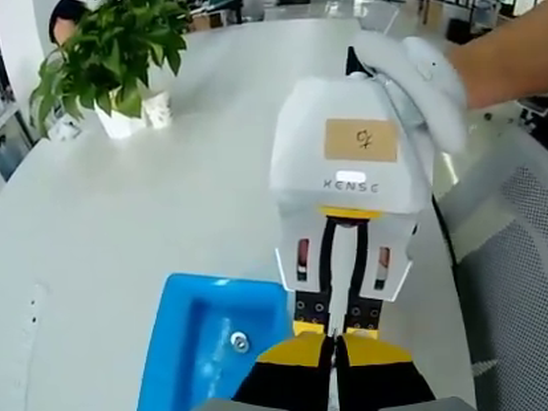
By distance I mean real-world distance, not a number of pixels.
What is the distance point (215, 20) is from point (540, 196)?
10.572 feet

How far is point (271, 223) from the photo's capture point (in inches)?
14.14

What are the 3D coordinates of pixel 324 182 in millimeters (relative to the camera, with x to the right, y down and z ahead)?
(17, -8, 94)

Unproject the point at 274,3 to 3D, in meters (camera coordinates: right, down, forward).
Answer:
(-0.215, -3.867, 4.400)

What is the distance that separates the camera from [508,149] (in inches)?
9.21

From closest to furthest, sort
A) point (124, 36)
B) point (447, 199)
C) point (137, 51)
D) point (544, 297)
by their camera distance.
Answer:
point (544, 297), point (447, 199), point (124, 36), point (137, 51)

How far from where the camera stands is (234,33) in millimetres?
1211

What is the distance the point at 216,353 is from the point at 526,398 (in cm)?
31.4

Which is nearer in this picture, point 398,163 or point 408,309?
point 398,163

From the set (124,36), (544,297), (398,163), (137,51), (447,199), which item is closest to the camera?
(398,163)

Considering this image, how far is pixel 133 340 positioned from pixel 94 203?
28.5 centimetres

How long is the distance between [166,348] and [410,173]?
0.258m

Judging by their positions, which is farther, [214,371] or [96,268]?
[96,268]

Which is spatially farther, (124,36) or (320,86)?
(124,36)

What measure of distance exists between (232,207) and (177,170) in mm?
150

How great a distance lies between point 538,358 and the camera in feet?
0.475

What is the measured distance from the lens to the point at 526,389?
14.0 cm

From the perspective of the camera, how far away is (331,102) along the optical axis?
0.319ft

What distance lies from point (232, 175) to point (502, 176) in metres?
0.380

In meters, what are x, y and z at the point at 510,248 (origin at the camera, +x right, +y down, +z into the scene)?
(0.266, 0.051, 0.235)

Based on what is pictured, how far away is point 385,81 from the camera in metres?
0.094

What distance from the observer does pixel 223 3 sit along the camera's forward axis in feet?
4.336

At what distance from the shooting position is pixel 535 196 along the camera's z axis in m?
0.204
